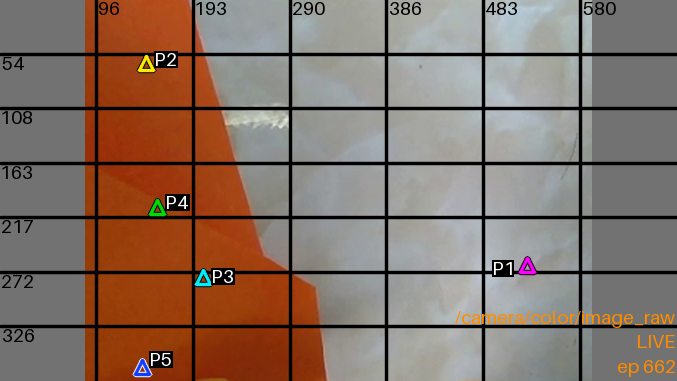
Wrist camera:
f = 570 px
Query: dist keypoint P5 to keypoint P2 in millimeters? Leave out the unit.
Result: 43
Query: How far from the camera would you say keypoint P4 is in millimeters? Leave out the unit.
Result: 81
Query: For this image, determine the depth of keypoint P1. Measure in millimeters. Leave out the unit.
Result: 148
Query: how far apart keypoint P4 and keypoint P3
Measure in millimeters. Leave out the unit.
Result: 13
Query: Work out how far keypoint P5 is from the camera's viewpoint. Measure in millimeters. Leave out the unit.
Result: 82
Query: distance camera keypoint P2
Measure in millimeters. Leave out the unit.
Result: 78
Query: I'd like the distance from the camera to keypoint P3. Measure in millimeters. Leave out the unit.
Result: 87
